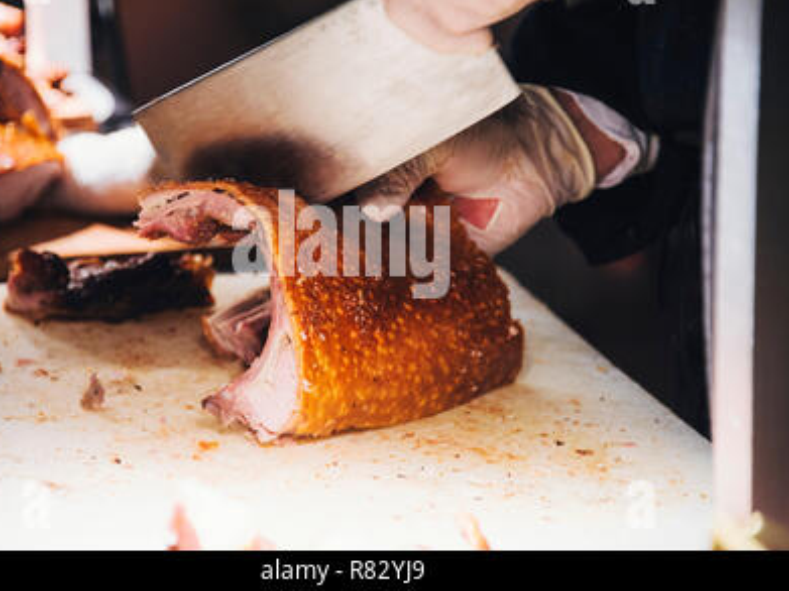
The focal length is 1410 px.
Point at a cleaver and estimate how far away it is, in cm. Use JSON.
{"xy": [325, 107], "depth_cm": 76.0}
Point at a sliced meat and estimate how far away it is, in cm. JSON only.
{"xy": [348, 323], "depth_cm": 78.9}
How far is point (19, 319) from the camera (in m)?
0.944
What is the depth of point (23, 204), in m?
1.054
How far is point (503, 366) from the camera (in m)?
0.865
